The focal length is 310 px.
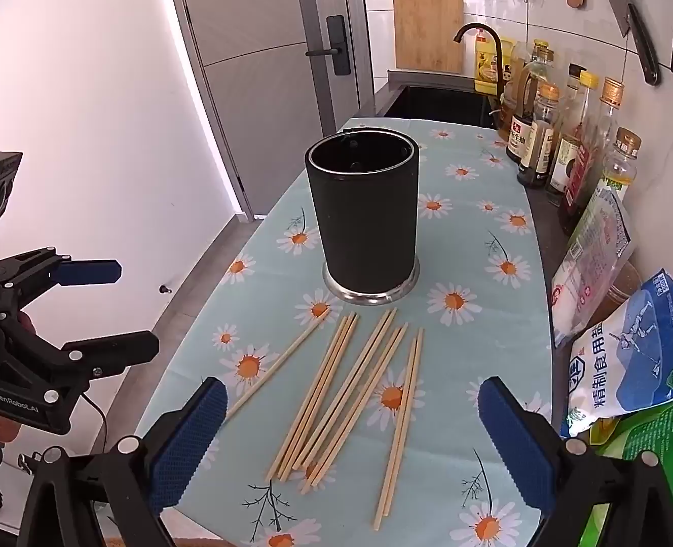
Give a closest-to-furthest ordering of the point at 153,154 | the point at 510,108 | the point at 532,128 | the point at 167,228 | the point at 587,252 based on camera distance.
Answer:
the point at 587,252
the point at 532,128
the point at 510,108
the point at 153,154
the point at 167,228

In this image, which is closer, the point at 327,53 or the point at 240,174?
the point at 327,53

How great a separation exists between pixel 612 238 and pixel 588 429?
0.606ft

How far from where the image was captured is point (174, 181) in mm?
1454

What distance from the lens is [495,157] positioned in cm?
55.4

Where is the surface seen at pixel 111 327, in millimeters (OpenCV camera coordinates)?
(-1097, 237, 1207)

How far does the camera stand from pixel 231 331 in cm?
35.4

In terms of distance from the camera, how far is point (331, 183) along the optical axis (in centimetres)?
25.5

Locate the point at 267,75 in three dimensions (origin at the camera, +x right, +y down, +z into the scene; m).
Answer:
(-0.330, -0.938, 1.228)

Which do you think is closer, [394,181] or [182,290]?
[394,181]

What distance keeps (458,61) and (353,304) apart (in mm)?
1082

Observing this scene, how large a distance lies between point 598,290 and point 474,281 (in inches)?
6.32

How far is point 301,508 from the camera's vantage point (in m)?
0.212

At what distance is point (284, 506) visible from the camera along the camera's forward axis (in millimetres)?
214

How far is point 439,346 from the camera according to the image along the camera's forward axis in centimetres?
30.4

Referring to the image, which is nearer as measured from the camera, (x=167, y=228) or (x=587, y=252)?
(x=587, y=252)

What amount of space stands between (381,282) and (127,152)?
141.6 cm

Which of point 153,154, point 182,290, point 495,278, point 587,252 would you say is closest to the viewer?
point 587,252

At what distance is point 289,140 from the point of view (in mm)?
1492

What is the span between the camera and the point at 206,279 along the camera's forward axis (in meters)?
1.699

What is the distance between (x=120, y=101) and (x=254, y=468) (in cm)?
151.7

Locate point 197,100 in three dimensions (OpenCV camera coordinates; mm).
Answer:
(-763, -959, 1393)

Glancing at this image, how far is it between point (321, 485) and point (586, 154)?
510 millimetres
